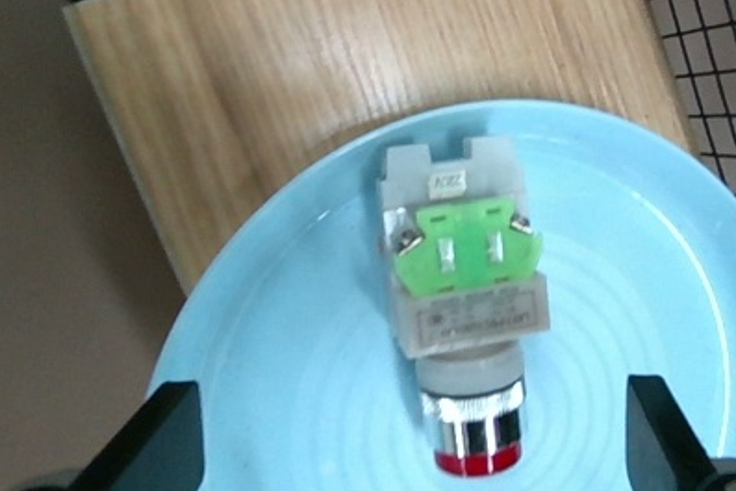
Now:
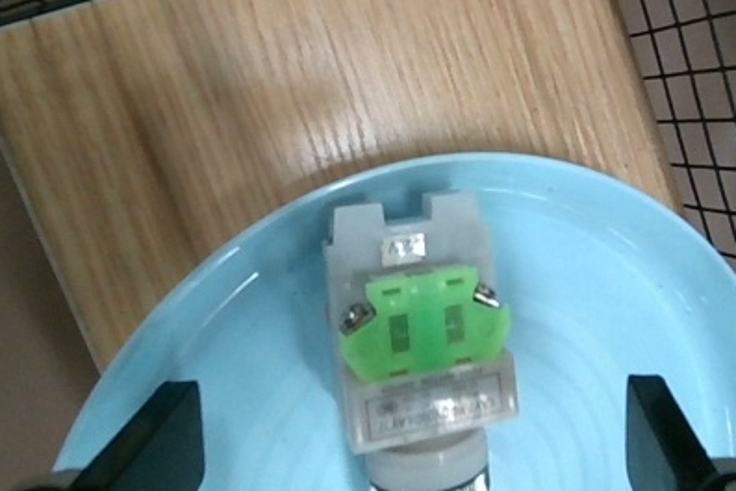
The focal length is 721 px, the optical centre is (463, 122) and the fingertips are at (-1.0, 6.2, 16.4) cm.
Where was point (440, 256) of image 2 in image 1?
[479, 190]
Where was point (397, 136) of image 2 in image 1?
[438, 89]
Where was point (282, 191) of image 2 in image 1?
[338, 136]
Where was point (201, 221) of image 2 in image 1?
[268, 163]
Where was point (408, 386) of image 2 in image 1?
[453, 301]
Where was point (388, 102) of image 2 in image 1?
[430, 59]
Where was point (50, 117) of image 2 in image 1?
[141, 73]
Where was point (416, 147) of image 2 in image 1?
[455, 98]
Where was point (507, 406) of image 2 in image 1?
[540, 320]
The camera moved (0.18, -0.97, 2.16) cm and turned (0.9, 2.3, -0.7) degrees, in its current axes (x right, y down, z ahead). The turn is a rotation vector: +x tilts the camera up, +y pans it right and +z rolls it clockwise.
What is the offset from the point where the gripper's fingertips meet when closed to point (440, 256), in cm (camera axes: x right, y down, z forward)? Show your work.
Match in image 1: (479, 190)
Lens distortion: small
Without the rotation = (479, 190) rotated by (-0.9, -2.3, 0.7) degrees = (449, 201)
Parallax in y = 201 - 256 = -55 px
Pixels from centre = 201 - 122 = 79 px
Depth = (focal length · move down - pixels from centre · move ahead) / parallax = (721 · (-0.97) - 79 · 2.16) / (-55) = (-699.37 - 170.64) / (-55) = -870.01 / (-55) = 15.8 cm
Right of the camera = (x - centre x) · depth / focal length = (440 - 463) · 15.8 / 721 = -0.5 cm
Down from the camera = (y - centre y) · depth / focal length = (256 - 122) · 15.8 / 721 = 2.9 cm
Offset = (right, down, depth) - fingertips = (-0.5, 2.9, 15.8) - (-1.0, 6.2, 16.4) = (0.5, -3.3, -0.6) cm
Would closing now pinch that exact spot? no
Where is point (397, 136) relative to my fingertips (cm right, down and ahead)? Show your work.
Match in image 1: (438, 89)
Lens distortion: small
Without the rotation = (438, 89) rotated by (-0.9, -2.3, 0.7) degrees = (409, 100)
Parallax in y = 100 - 136 = -36 px
Pixels from centre = 100 - 122 = -22 px
Depth = (focal length · move down - pixels from centre · move ahead) / parallax = (721 · (-0.97) - (-22) · 2.16) / (-36) = (-699.37 - (-47.52)) / (-36) = -651.85 / (-36) = 18.1 cm
Right of the camera = (x - centre x) · depth / focal length = (397 - 463) · 18.1 / 721 = -1.7 cm
Down from the camera = (y - centre y) · depth / focal length = (136 - 122) · 18.1 / 721 = 0.4 cm
Offset = (right, down, depth) - fingertips = (-1.7, 0.4, 18.1) - (-1.0, 6.2, 16.4) = (-0.7, -5.8, 1.7) cm
Would closing now pinch that exact spot? no
